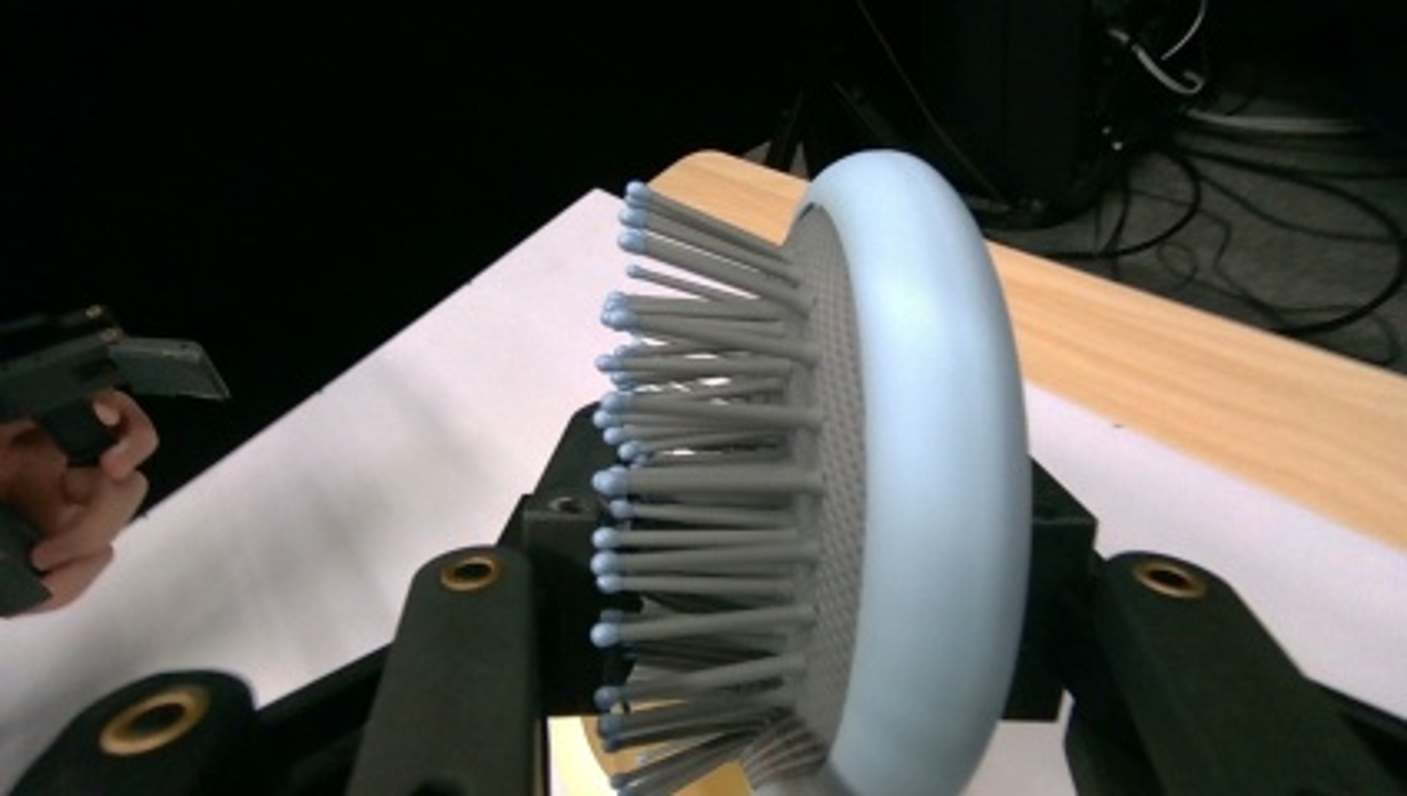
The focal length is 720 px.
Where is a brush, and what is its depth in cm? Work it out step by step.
Position in the image: (814, 538)
Edges: (598, 472), (1027, 472)
Size in pixels = 1027 − 598 = 429 px
Actual size ≈ 4.3 cm
Depth = focal length × actual size / size in pixels = 720 × 4.3 / 429 = 7.2 cm
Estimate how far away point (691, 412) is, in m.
0.081
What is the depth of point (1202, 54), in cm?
126.3
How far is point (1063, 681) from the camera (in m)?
0.079
